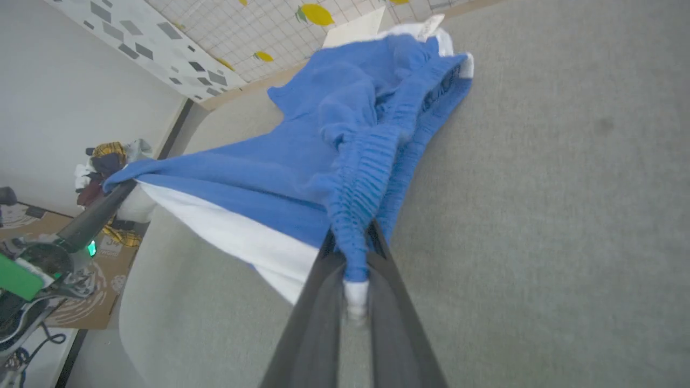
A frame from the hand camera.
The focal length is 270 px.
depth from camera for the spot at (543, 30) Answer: Approx. 20.1 centimeters.
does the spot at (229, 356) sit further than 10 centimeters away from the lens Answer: Yep.
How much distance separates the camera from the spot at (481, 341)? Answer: Approx. 14.4 centimeters.
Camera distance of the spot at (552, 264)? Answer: Approx. 13.8 centimeters.
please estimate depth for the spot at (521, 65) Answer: Approx. 19.6 centimeters.
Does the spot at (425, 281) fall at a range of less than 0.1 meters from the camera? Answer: Nope.
